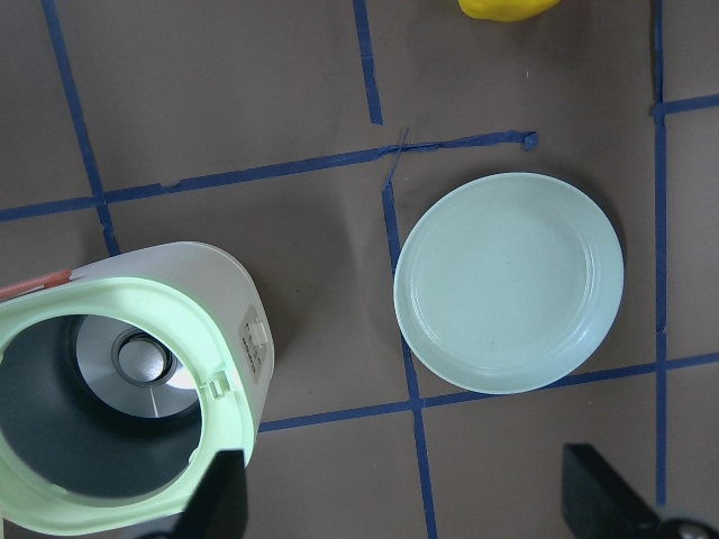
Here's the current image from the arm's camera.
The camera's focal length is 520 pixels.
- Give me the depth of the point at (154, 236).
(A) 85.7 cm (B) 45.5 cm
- (B)
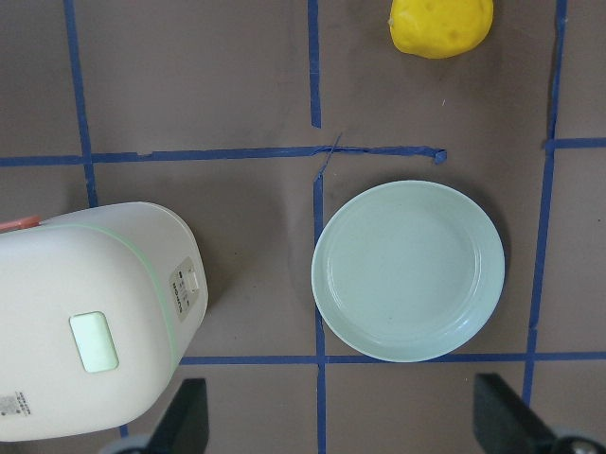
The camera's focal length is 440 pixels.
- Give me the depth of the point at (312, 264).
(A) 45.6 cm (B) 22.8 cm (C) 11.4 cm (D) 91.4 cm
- (A)
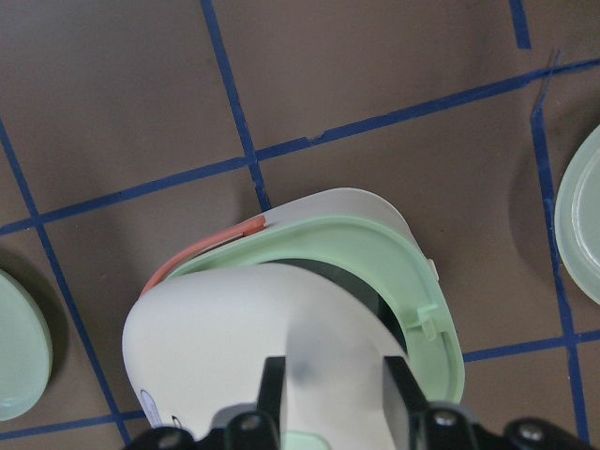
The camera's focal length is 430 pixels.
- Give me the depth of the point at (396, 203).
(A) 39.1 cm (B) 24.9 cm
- (A)
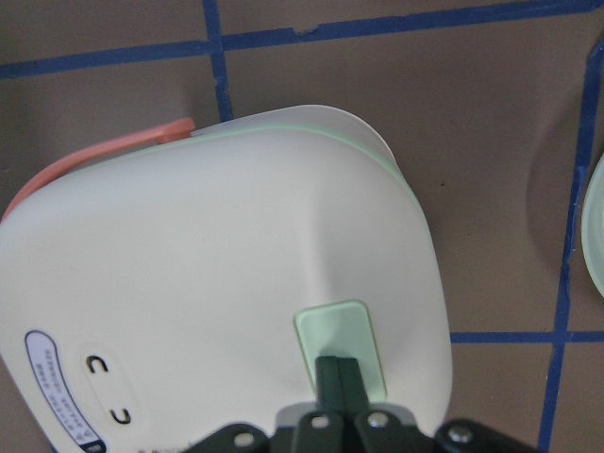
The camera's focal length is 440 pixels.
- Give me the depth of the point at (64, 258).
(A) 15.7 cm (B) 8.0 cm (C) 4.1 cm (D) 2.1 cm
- (A)
